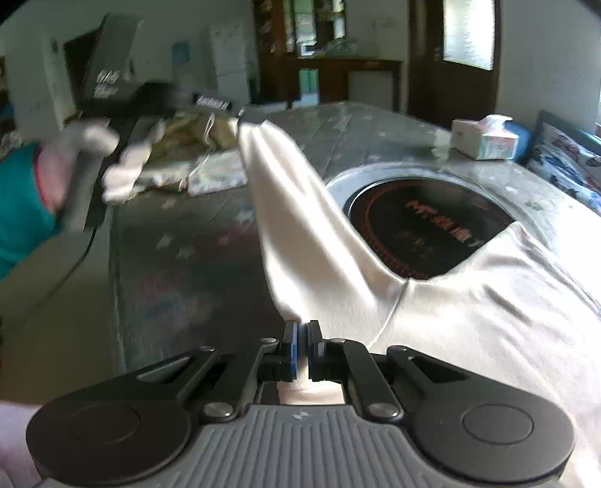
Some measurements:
lens-to-dark round plate @ [426, 229] distance (cm): 28.3
the point at [534, 230]/the point at [448, 312] farther from lens: point at [534, 230]
the point at [193, 63] or the cream garment @ [471, 301] farther away: point at [193, 63]
